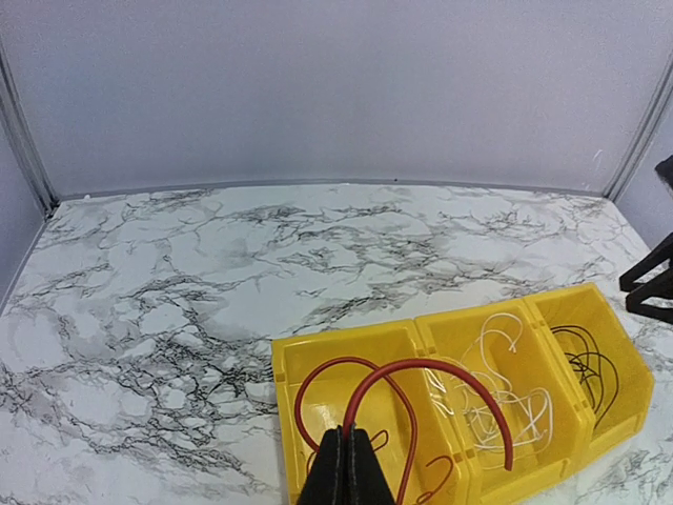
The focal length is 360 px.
Q1. How far does the camera sit from pixel x=183, y=15? Measure in centimeters.
A1. 35.7

Q2. Let me know how far beyond pixel x=531, y=340 pixel x=213, y=97 sits along the viewing direction. Measure in centimeters.
A2. 16.2

Q3. How far away does pixel x=366, y=71 sit from the point where this was shot? Measure in centimeters.
A3. 45.4

Q4. Now find how far pixel x=213, y=97 is from pixel x=366, y=71. Measure in centimeters.
A4. 22.1

Q5. How far is pixel x=545, y=13 to pixel x=435, y=222? Measure in centimeters.
A5. 38.1

Q6. Estimate the camera's range to pixel x=85, y=27. Measure in centimeters.
A6. 33.0

